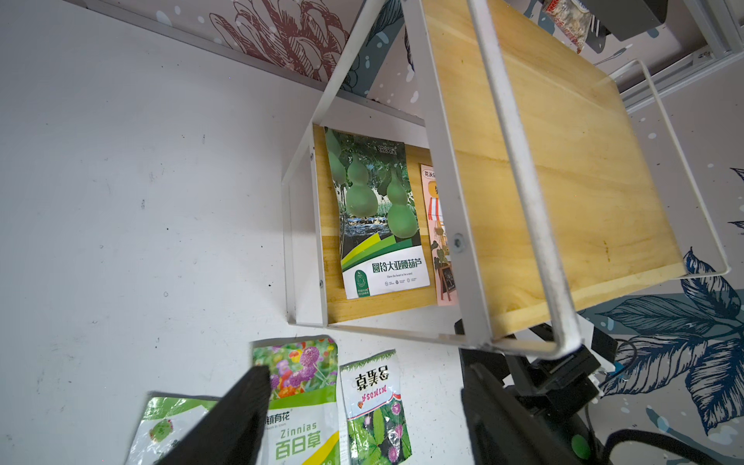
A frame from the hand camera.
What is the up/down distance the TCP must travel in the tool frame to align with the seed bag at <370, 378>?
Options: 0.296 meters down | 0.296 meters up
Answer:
0.296 meters down
